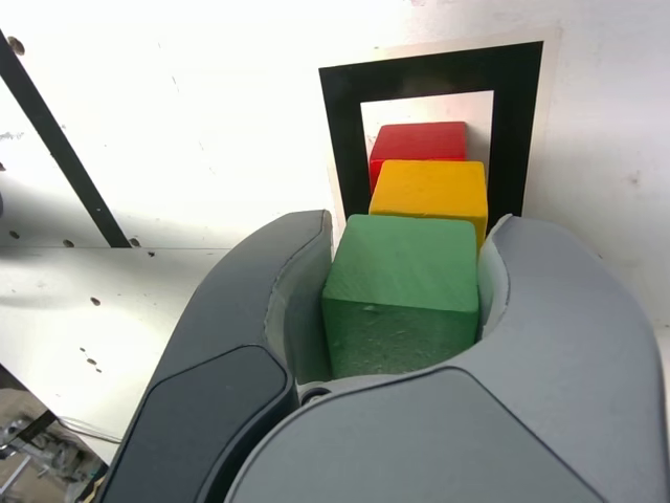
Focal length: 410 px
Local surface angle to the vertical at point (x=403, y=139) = 0°
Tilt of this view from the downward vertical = 41°
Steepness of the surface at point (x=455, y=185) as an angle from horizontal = 87°
